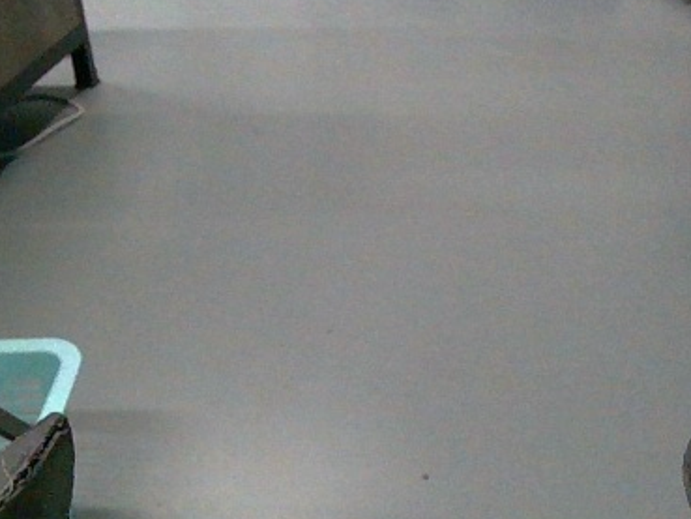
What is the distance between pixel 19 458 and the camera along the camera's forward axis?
84 millimetres

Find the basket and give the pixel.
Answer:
[0,360]

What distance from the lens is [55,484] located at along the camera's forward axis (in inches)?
3.57

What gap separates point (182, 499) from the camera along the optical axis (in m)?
0.71

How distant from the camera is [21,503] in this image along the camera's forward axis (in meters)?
0.08
